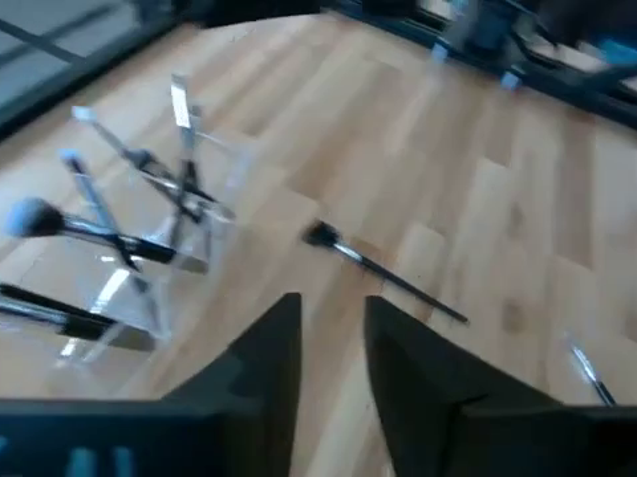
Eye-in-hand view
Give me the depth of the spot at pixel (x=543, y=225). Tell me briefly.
Depth: 0.450 m.
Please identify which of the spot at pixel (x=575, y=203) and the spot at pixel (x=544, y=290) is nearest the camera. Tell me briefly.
The spot at pixel (x=544, y=290) is closer.
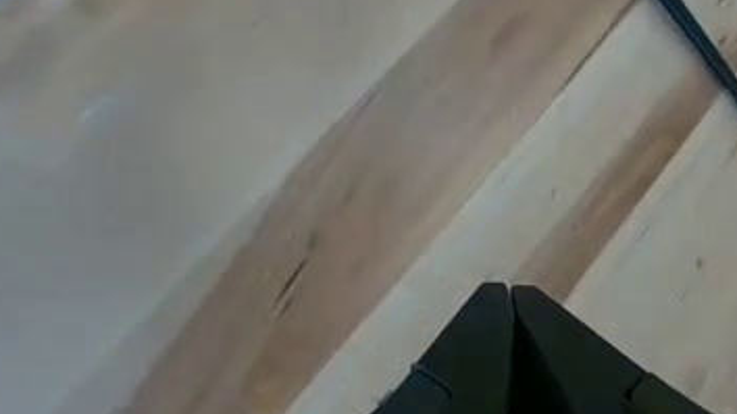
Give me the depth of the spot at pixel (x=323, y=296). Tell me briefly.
Depth: 0.190 m.
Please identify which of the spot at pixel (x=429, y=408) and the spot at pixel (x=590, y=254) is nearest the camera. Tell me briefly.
The spot at pixel (x=429, y=408) is closer.
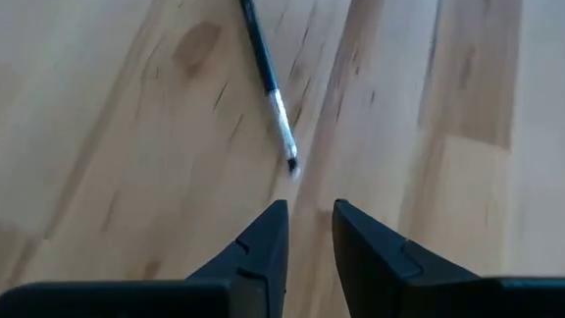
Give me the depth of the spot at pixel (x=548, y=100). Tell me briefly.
Depth: 0.153 m.
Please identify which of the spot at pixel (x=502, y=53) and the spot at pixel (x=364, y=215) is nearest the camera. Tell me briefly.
The spot at pixel (x=364, y=215) is closer.
